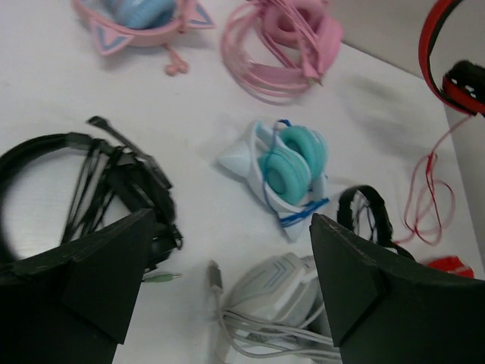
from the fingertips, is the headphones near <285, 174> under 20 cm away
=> no
